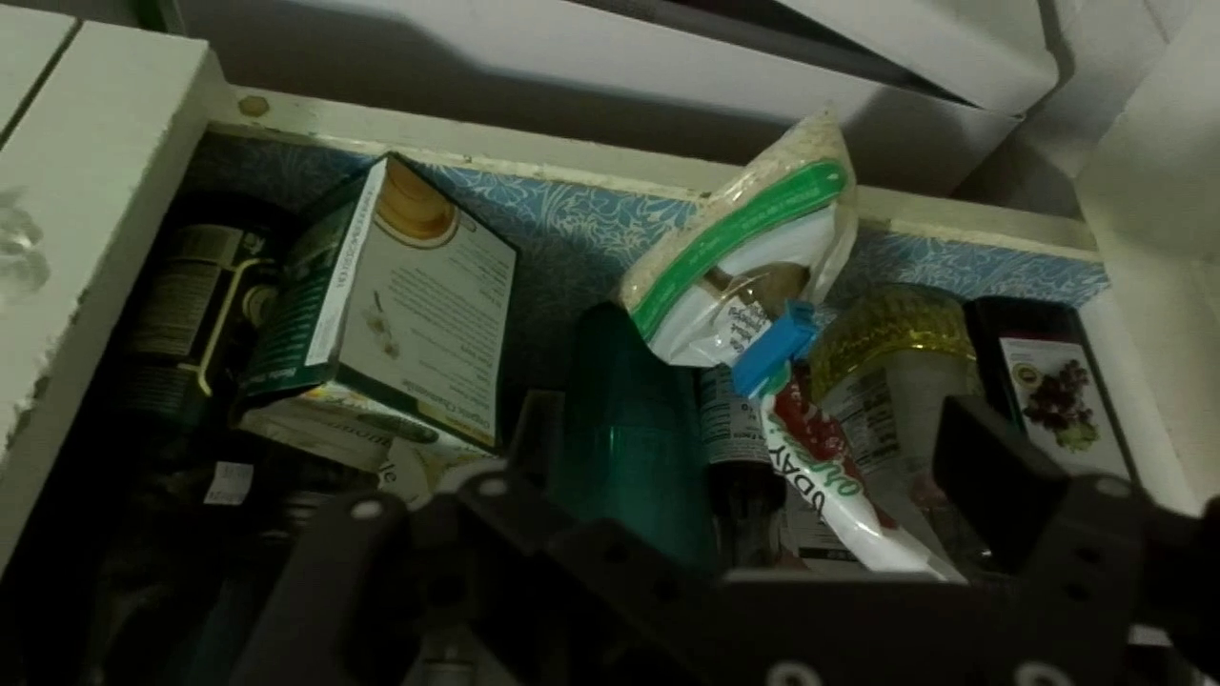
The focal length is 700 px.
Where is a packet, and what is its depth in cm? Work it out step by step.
Location: (756, 255)
Edges: (650, 346), (853, 174)
Apparent span = sqrt((853 - 650)^2 + (346 - 174)^2) = 266 px
Actual span ≈ 11.3 cm
Depth = focal length * actual span / apparent span = 700 * 11.3 / 266 = 29.7 cm
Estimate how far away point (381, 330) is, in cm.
25.9
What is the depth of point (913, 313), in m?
0.35
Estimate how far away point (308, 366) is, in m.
0.24
